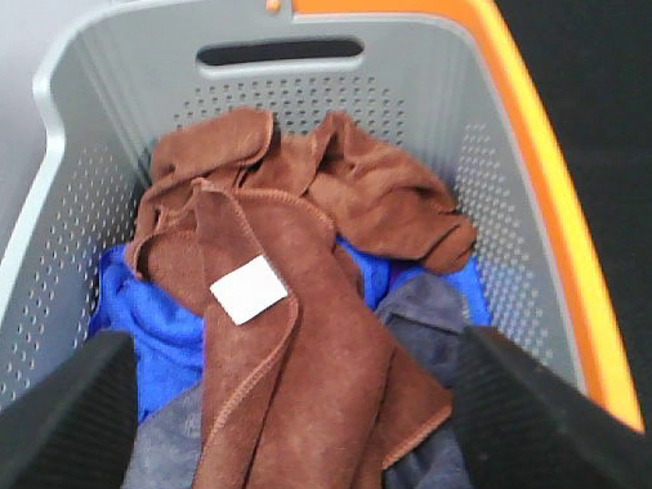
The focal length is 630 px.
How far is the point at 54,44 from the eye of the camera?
1.192 ft

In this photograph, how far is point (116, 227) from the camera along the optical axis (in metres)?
0.43

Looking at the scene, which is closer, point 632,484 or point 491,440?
point 632,484

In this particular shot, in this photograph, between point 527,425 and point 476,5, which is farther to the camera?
point 476,5

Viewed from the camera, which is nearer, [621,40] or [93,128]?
[93,128]

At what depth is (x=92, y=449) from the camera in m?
0.10

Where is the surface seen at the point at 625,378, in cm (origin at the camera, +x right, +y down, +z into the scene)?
(10.9, 4.9, 24.3)

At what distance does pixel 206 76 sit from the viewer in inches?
16.93

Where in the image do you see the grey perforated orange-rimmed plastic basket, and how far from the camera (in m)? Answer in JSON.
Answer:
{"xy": [526, 93], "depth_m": 0.316}

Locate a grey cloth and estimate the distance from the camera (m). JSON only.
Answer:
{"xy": [429, 314], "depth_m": 0.388}

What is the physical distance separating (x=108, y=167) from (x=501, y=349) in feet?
1.20

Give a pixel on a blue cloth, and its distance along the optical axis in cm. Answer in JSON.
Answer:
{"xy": [160, 339], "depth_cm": 37.6}

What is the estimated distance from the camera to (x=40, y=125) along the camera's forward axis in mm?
560

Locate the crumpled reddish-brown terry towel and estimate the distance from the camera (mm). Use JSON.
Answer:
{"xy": [308, 377], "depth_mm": 334}

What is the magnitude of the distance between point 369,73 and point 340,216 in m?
0.10

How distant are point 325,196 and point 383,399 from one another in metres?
0.16

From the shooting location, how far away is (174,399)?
34.9 cm

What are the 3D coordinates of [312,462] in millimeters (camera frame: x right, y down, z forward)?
(-7, 101, 304)

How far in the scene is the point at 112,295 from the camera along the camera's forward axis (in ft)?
1.26

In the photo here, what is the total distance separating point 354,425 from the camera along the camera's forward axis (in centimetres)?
31.1

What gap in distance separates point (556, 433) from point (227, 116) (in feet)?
1.30
